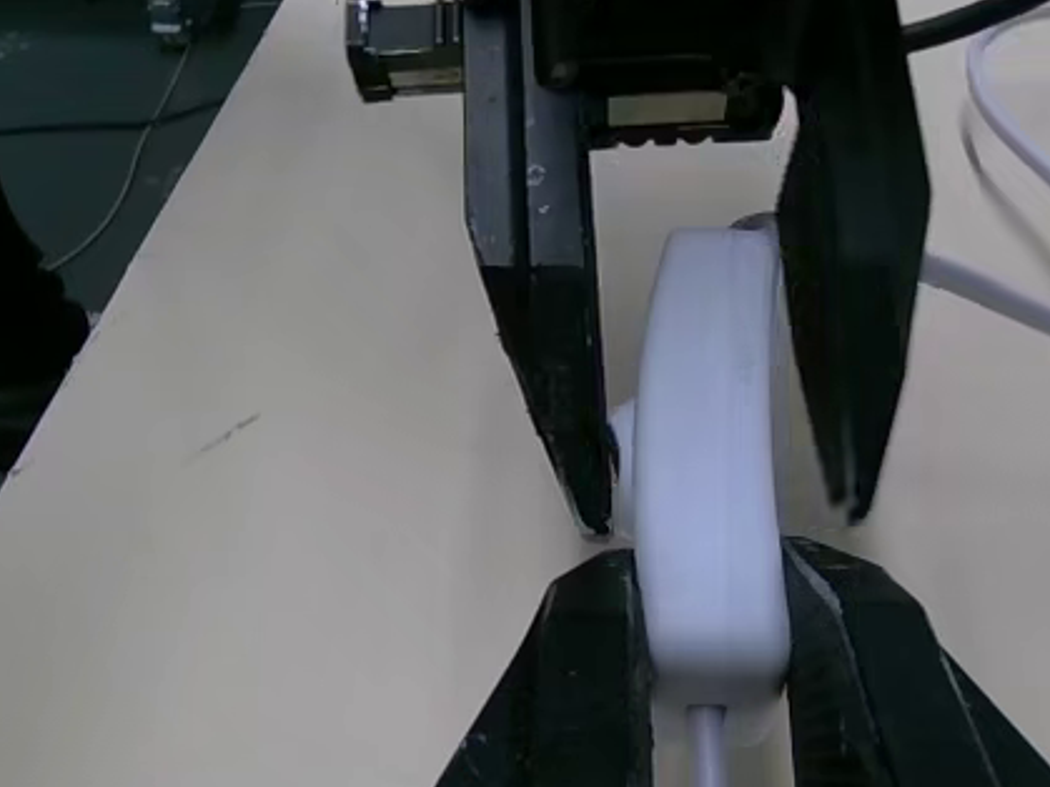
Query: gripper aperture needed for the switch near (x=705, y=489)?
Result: 1.3 centimetres
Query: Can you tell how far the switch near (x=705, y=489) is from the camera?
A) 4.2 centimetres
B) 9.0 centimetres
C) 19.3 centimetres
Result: B
